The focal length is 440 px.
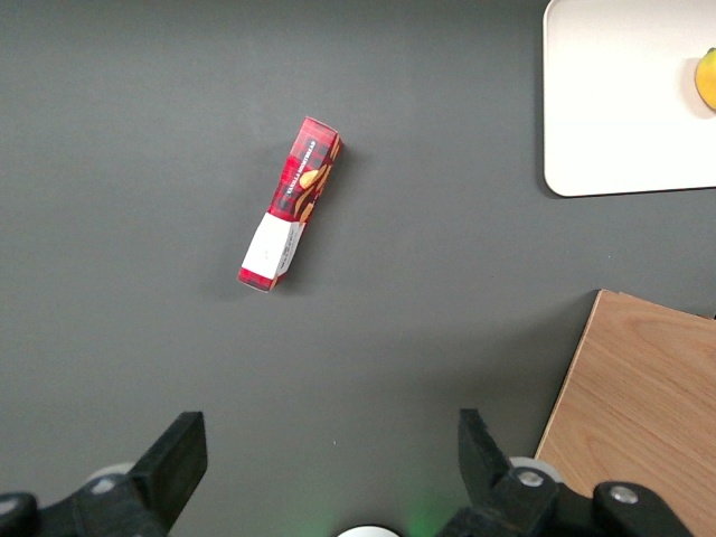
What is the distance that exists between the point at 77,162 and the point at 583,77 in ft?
2.300

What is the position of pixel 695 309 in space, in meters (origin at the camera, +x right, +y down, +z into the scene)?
(0.492, 0.051, 0.635)

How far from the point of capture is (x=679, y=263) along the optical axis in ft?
2.047

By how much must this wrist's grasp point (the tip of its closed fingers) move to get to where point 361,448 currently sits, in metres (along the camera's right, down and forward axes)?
(0.013, 0.213, 0.498)

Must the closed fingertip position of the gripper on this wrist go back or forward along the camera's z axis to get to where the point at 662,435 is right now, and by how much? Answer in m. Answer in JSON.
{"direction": "forward", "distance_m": 0.295}

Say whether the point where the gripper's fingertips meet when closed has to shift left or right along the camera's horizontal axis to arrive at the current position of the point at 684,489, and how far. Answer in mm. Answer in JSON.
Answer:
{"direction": "right", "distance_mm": 328}

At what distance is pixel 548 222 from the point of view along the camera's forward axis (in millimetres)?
613

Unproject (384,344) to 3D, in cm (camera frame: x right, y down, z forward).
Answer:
(3.4, 10.2, 63.7)

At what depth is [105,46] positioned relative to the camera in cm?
57.1

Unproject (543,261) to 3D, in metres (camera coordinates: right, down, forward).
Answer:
(0.261, -0.019, 0.621)

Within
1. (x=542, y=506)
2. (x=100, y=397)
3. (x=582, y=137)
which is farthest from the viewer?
(x=100, y=397)

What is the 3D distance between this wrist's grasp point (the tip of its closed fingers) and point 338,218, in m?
0.465

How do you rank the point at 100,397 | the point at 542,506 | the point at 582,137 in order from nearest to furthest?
the point at 542,506, the point at 582,137, the point at 100,397

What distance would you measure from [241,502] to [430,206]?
53.9cm

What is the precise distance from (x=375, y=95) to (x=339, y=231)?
189 millimetres

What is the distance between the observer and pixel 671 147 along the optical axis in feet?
1.966

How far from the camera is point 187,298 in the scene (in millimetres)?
624

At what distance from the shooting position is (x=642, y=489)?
9.5cm

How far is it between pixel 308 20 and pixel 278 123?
0.454 ft

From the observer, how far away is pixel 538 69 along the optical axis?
1.911 ft

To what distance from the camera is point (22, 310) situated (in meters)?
0.624

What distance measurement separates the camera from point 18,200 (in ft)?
1.970

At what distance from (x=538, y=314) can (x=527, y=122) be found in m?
0.273

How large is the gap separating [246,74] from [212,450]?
0.548 meters

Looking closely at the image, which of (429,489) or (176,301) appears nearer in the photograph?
(176,301)

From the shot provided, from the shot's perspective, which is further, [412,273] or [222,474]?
[222,474]
